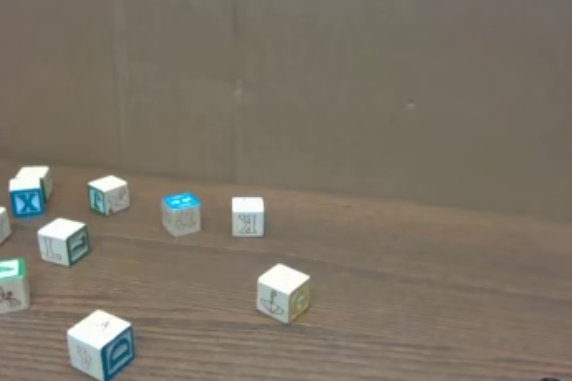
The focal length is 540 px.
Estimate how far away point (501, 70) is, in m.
0.55
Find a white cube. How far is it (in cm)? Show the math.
Pixel: (281, 284)
Endpoints: (258, 283), (309, 304)
Size in pixels = sqrt((309 - 258)^2 + (304 - 283)^2) = 55 px
Actual size ≈ 4.3 cm
Distance = focal length * actual size / size in pixels = 540 * 4.3 / 55 = 42.2 cm
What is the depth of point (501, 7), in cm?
52.3
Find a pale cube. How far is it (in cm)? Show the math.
Pixel: (4, 279)
Endpoints: (0, 260), (9, 312)
Size in pixels = sqrt((9 - 0)^2 + (312 - 260)^2) = 53 px
Actual size ≈ 4.1 cm
Distance = focal length * actual size / size in pixels = 540 * 4.1 / 53 = 41.8 cm
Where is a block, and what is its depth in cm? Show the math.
Pixel: (100, 342)
Endpoints: (70, 330), (131, 360)
Size in pixels = sqrt((131 - 70)^2 + (360 - 330)^2) = 68 px
Actual size ≈ 4.4 cm
Distance = focal length * actual size / size in pixels = 540 * 4.4 / 68 = 34.9 cm
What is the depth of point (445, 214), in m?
0.59
